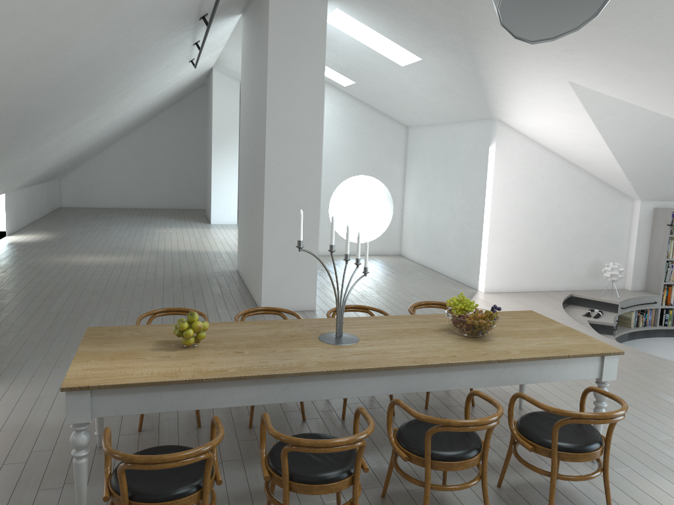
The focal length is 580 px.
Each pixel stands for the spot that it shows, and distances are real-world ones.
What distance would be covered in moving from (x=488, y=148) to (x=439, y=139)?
66.6 inches

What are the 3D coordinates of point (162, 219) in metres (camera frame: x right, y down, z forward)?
(-4.91, -0.44, 16.45)

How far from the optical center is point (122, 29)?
5.26 metres

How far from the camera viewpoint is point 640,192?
29.6 feet

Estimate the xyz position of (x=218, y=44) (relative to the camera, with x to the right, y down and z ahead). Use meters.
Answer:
(-2.27, -3.65, 11.15)

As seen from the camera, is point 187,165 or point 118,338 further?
point 187,165

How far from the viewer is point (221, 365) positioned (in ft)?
10.6

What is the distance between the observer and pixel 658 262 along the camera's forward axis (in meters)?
9.30

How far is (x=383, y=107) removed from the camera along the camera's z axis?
11.1 m

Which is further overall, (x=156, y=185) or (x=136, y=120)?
(x=156, y=185)

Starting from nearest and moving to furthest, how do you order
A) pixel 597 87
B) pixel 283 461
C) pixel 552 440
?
pixel 283 461, pixel 552 440, pixel 597 87

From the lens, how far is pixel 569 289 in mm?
9333

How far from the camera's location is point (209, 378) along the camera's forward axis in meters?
3.04

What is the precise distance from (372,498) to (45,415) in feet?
8.23

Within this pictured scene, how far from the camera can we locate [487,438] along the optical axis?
307 cm

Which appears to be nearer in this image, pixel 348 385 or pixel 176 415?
pixel 348 385

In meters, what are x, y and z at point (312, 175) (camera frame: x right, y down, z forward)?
(-0.31, -0.74, 7.23)

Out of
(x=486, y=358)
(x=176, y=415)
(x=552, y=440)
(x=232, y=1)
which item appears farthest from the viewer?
(x=232, y=1)

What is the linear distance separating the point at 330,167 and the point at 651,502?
8.67 metres

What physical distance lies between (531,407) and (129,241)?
968 cm

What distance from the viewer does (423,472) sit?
3713 millimetres

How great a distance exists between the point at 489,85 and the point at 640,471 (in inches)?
194

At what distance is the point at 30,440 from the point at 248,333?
1.65 metres
